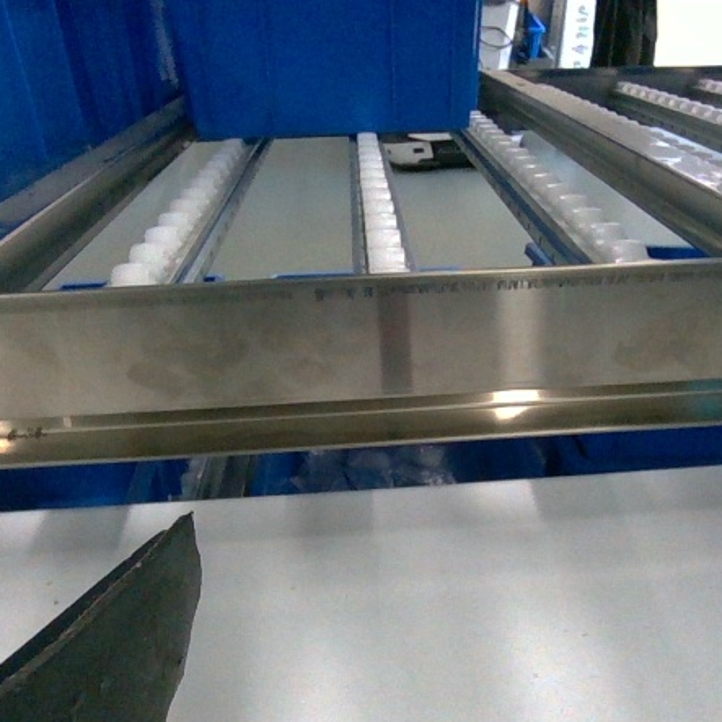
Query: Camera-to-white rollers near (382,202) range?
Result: It's roughly 20.0 inches from the lens.
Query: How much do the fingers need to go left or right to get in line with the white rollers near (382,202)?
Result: About 0.9 inches left, I think.
